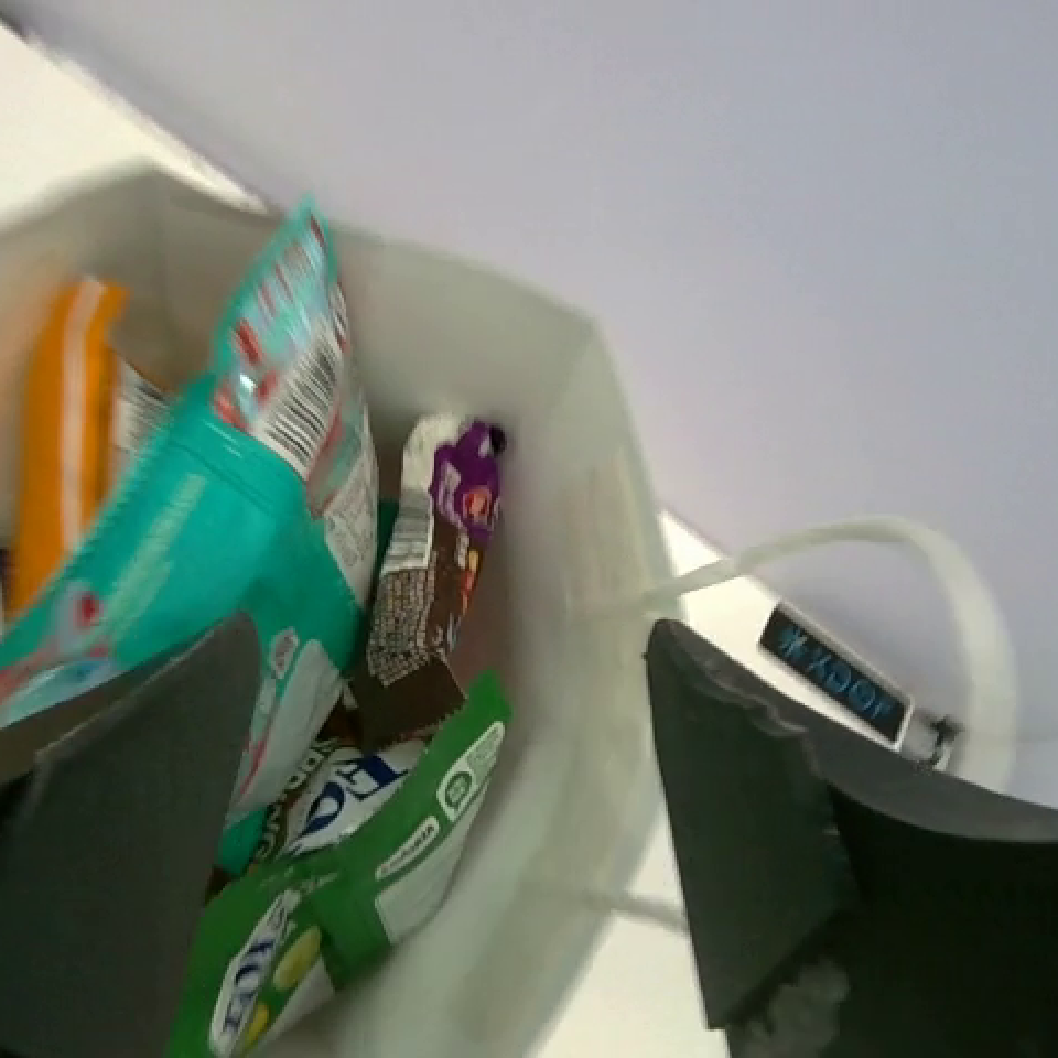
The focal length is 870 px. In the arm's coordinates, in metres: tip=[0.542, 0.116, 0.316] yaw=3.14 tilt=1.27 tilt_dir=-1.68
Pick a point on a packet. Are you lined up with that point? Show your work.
Packet: pixel (406, 693)
Where the gripper would land, going straight down: (339, 732)
Error right in the picture: about 0.014 m
Error up in the picture: about 0.008 m
Picture right, in the arm's axes = (cos(yaw), sin(yaw)) = (cos(3.14), sin(3.14)) = (-1.000, 0.002)
Picture up, in the arm's axes = (-sin(yaw), cos(yaw)) = (-0.002, -1.000)
Move = error right * picture right + error up * picture up = 0.014 * (-1.000, 0.002) + 0.008 * (-0.002, -1.000) = (-0.014, -0.008) m
Goal = tip + move = (0.542, 0.116) + (-0.014, -0.008) = (0.528, 0.108) m
Length of the move = sqrt((-0.014)^2 + (-0.008)^2) = 0.016 m
Lined up (within 0.02 m)? 0.016 < 0.02, so yes
